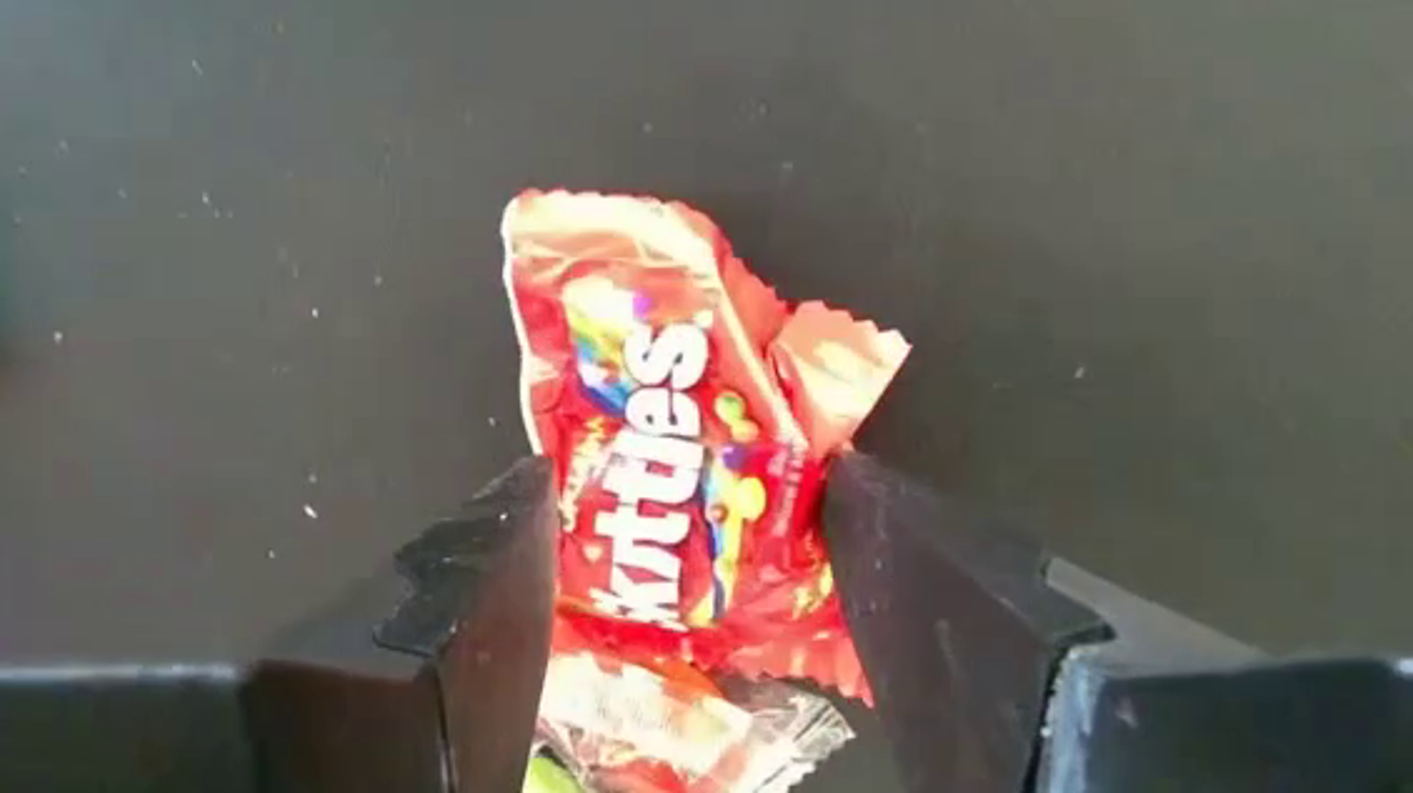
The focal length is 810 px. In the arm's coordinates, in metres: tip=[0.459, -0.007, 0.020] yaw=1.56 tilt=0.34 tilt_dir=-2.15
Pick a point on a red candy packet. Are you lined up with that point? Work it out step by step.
Red candy packet: pixel (703, 386)
Where the gripper would land: (708, 485)
Gap right in the image ≈ -0.001 m
Gap up in the image ≈ 0.014 m
Image right, in the arm's axes = (cos(yaw), sin(yaw)) = (cos(1.56), sin(1.56)) = (0.011, 1.000)
Image up, in the arm's axes = (-sin(yaw), cos(yaw)) = (-1.000, 0.011)
Move = gap right × image right + gap up × image up = -0.001 × (0.011, 1.000) + 0.014 × (-1.000, 0.011) = (-0.014, -0.001) m
Goal = tip + move = (0.459, -0.007) + (-0.014, -0.001) = (0.445, -0.008) m
Length of the move = √((-0.014)² + (-0.001)²) = 0.014 m
Lined up (within 0.02 m)? 0.014 < 0.02, so yes
